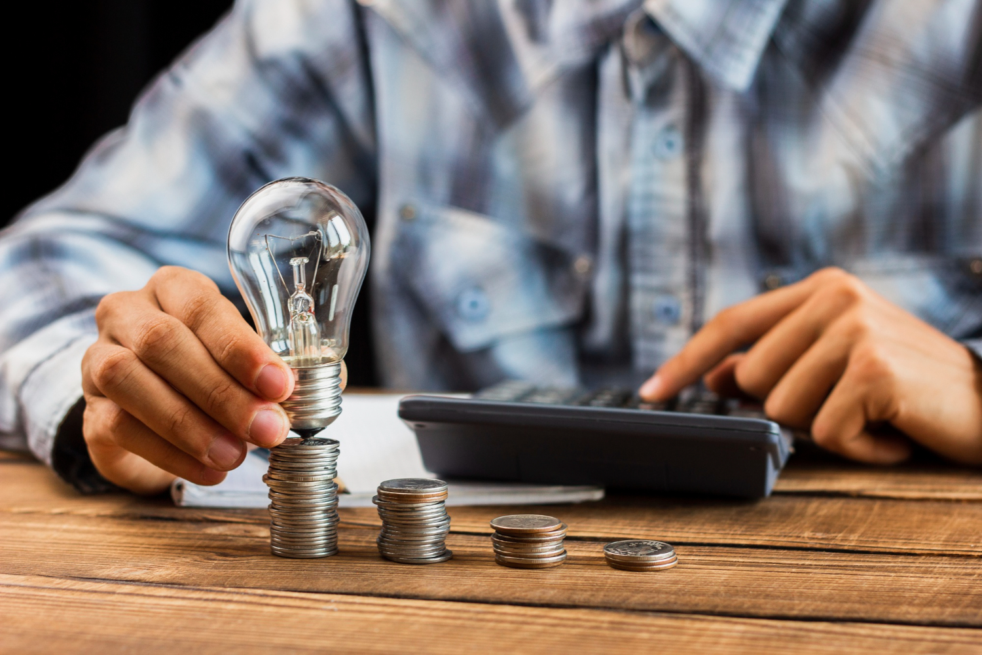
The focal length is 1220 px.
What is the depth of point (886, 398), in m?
0.587
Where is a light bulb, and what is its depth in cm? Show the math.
Pixel: (302, 284)
Edges: (290, 178), (317, 431)
Span in pixels = sqrt((317 - 290)**2 + (431 - 178)**2) = 254 px
True span ~ 10.0 cm
Depth = focal length * true span / span in pixels = 1220 * 10.0 / 254 = 48.0 cm
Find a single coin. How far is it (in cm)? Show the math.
Pixel: (638, 550)
Edges: (604, 550), (673, 550)
Span in pixels = 673 - 604 = 69 px
True span ~ 2.6 cm
Depth = focal length * true span / span in pixels = 1220 * 2.6 / 69 = 46.0 cm
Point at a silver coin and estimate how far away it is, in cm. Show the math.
Pixel: (526, 523)
Edges: (491, 524), (563, 523)
Span in pixels = sqrt((563 - 491)**2 + (524 - 523)**2) = 72 px
True span ~ 2.7 cm
Depth = focal length * true span / span in pixels = 1220 * 2.7 / 72 = 45.8 cm
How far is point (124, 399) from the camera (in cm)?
48.7
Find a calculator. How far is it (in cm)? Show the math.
Pixel: (599, 440)
Edges: (399, 413), (791, 452)
Span in pixels = sqrt((791 - 399)**2 + (452 - 413)**2) = 394 px
True span ~ 17.1 cm
Depth = focal length * true span / span in pixels = 1220 * 17.1 / 394 = 52.9 cm
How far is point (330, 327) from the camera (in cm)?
50.8
